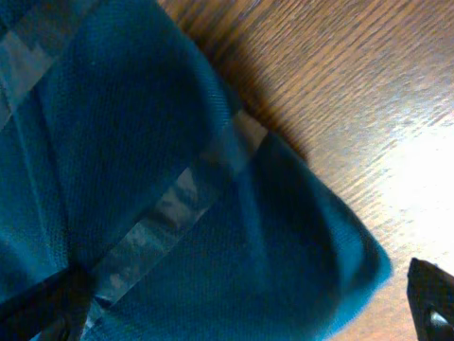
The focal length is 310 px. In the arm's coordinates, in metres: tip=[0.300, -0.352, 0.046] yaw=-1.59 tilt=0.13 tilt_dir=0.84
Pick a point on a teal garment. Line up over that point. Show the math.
Teal garment: at (272, 273)
Where the gripper would land: (243, 229)
Error right in the image ≈ 0.012 m
Error up in the image ≈ -0.020 m
Image right, in the arm's axes = (cos(yaw), sin(yaw)) = (cos(-1.59), sin(-1.59)) = (-0.019, -1.000)
Image up, in the arm's axes = (-sin(yaw), cos(yaw)) = (1.000, -0.019)
Move = error right * image right + error up * image up = 0.012 * (-0.019, -1.000) + (-0.020) * (1.000, -0.019) = (-0.020, -0.012) m
Target = tip + move = (0.300, -0.352) + (-0.020, -0.012) = (0.280, -0.364) m
Length of the move = sqrt((-0.020)^2 + (-0.012)^2) = 0.023 m
Already lined up (within 0.02 m)? 0.023 >= 0.02, so no
